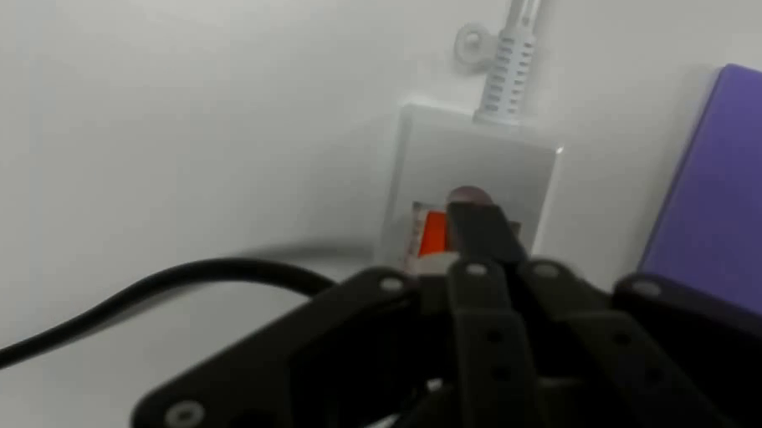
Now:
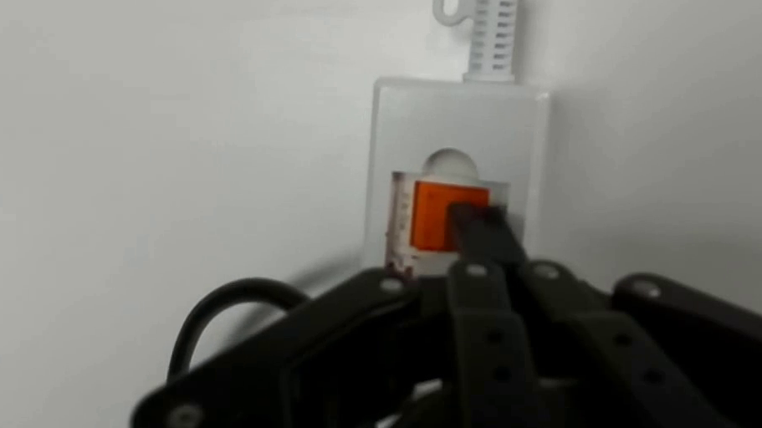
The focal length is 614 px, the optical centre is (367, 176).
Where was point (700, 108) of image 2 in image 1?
[587, 107]
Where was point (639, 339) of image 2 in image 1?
on the gripper
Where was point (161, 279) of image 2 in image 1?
[19, 118]
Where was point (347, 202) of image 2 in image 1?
[255, 96]
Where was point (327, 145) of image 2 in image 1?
[252, 33]
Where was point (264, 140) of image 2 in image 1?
[185, 7]
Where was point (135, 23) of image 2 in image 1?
out of view
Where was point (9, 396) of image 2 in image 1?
out of view
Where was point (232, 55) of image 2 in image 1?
out of view
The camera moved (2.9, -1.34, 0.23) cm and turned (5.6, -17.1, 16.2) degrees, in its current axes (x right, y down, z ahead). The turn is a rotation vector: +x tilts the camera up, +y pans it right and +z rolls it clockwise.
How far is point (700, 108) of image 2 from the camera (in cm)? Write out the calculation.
In image 1: (587, 107)
Lens distortion: small
Corrected for the turn = (587, 107) rotated by (-5.6, 17.1, -16.2) degrees = (793, 64)
Parallax in x = 793 − 700 = 93 px
Pixels from centre = 793 − 367 = 426 px
Depth = (focal length × move right − pixels from centre × move ahead) ÷ parallax = (614 × 2.9 − 426 × 0.23) ÷ 93 = (1780.6 − 97.98) ÷ 93 = 1682.62 ÷ 93 = 18.1 cm
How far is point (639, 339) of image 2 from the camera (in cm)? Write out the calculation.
In image 1: it moves with the camera, so can't triangulate
Depth by eye ≈ 9.8 cm
